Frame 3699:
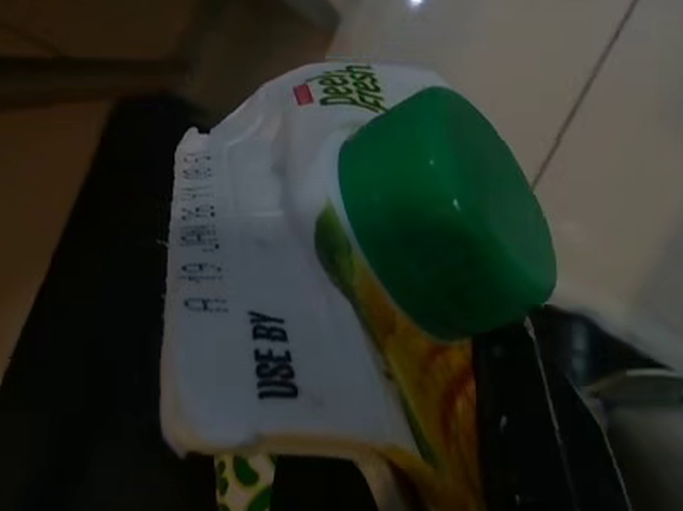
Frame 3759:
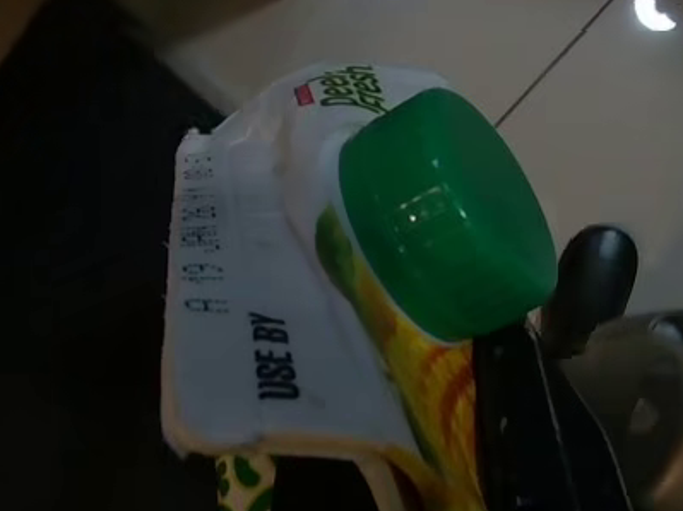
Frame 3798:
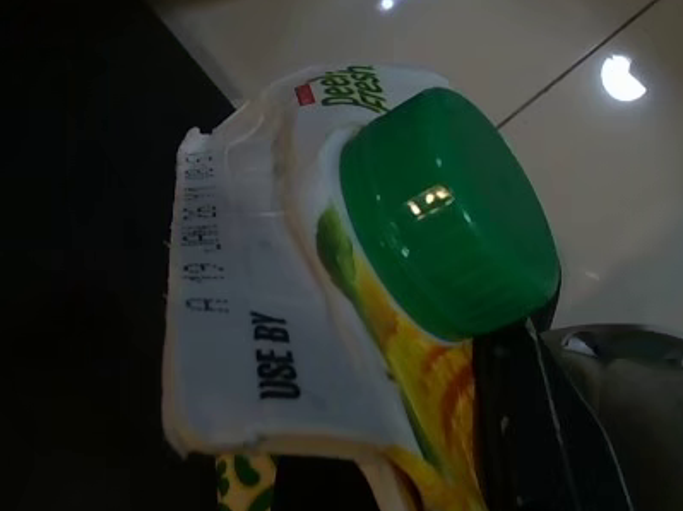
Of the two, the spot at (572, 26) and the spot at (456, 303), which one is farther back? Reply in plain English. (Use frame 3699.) Out of the spot at (572, 26) and the spot at (456, 303), the one further from the camera is the spot at (572, 26).
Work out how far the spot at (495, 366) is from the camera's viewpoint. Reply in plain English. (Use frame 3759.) The range from the camera to the spot at (495, 366) is 0.074 m.
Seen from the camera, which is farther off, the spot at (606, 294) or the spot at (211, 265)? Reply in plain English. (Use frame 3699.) Between the spot at (606, 294) and the spot at (211, 265), the greater distance from the camera belongs to the spot at (606, 294).
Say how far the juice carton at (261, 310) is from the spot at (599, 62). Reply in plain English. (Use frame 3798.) Between the juice carton at (261, 310) and the spot at (599, 62), the distance is 0.655 m.
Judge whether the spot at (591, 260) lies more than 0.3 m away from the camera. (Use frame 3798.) yep
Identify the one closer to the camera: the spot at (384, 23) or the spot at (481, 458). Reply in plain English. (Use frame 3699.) Checking the spot at (384, 23) against the spot at (481, 458), the one with less depth is the spot at (481, 458).
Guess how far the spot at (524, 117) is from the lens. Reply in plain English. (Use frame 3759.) Along the camera's viewing axis, the spot at (524, 117) is 0.639 m out.
